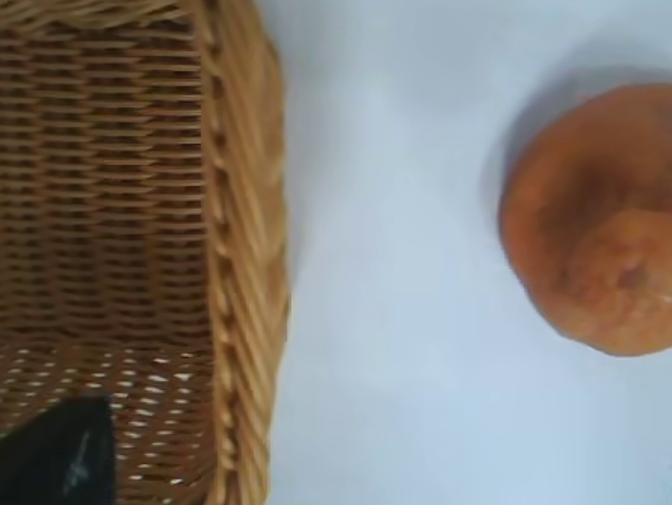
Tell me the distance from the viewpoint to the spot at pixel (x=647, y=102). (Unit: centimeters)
about 22.7 cm
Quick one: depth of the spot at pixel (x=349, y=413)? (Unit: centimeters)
about 31.0 cm
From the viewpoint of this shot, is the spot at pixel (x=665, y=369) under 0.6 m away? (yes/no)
yes
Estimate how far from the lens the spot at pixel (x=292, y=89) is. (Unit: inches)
about 11.0 in
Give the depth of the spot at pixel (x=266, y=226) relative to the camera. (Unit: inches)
about 8.2 in
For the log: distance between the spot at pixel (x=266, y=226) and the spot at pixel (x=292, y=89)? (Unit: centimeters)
about 8.8 cm
